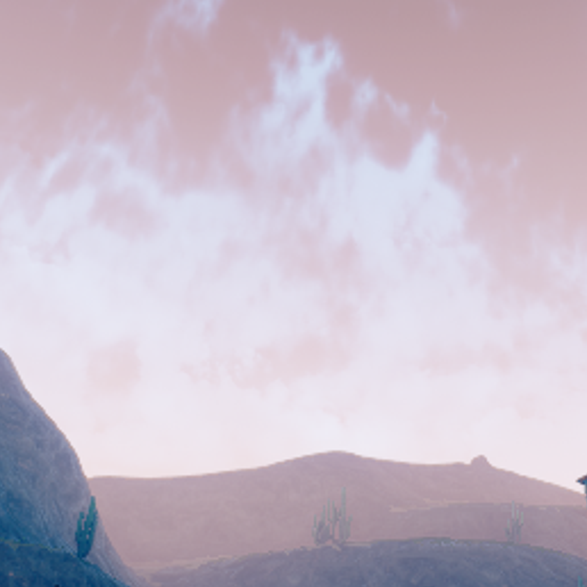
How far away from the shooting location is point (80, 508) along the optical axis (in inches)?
3252

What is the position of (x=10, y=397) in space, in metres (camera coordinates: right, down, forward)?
(-28.72, 9.29, 83.51)

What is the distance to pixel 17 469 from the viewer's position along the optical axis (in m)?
74.6

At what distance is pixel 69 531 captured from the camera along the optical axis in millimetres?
77147

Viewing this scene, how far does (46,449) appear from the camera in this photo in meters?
81.9

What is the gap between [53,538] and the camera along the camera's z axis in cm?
7077

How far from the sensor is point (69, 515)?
3108 inches

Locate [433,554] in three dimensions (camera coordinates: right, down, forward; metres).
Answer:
(14.68, 24.84, 79.16)

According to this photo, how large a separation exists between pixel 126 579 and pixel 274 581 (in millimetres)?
14960

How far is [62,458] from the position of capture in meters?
84.0

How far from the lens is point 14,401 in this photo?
82735mm

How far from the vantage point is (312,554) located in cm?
8630

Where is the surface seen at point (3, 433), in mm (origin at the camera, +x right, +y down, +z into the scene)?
(-26885, 11872, 77241)
